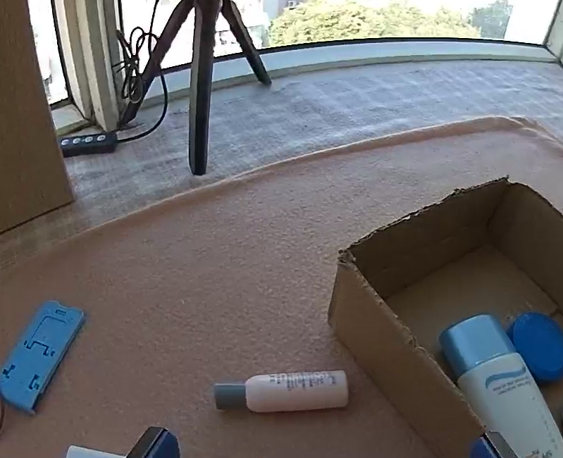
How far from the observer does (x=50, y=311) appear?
0.262 metres

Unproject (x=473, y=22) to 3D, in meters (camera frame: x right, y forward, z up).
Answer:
(0.330, 0.674, 0.394)

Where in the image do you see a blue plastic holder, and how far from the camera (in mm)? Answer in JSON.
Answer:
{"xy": [39, 355], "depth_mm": 236}

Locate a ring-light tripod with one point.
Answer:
(204,66)

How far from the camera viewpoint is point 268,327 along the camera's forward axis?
0.862 ft

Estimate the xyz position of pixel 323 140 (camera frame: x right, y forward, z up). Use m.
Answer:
(0.040, 0.423, 0.088)

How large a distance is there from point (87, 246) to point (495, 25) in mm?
787

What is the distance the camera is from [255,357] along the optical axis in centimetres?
24.7

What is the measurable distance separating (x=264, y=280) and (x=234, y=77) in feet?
1.033

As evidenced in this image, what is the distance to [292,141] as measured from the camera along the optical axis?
1.390 feet

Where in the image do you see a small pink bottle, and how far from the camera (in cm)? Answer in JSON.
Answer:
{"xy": [283, 390], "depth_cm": 21.5}

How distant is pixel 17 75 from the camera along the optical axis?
277 mm

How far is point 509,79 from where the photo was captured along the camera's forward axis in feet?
2.078

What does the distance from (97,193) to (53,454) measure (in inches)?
9.04

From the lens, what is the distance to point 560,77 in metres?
0.715

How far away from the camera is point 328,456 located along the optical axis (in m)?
0.204

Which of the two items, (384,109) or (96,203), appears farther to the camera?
(384,109)

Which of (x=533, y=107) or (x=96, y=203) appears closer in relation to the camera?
(x=96, y=203)

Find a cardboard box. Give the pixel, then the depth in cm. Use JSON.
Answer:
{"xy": [373, 320], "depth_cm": 20.7}

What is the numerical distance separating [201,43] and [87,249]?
0.646ft

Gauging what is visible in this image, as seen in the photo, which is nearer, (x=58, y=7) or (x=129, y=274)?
(x=129, y=274)
